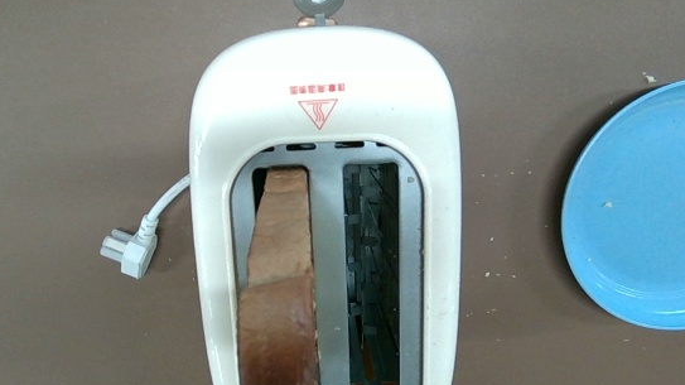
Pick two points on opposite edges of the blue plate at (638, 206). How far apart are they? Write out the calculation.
Real size ≈ 17.9 cm
Edge pixels: (638, 99), (638, 325)
Size in pixels = 325 − 99 = 226 px
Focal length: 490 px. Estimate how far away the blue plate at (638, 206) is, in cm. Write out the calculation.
Depth = focal length × real size / size in pixels = 490 × 17.9 / 226 = 38.8 cm
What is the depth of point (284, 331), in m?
0.123
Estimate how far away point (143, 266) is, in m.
0.374
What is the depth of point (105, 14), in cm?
35.6
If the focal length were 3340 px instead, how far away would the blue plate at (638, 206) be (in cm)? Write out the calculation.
Depth = focal length × real size / size in pixels = 3340 × 17.9 / 226 = 264.5 cm
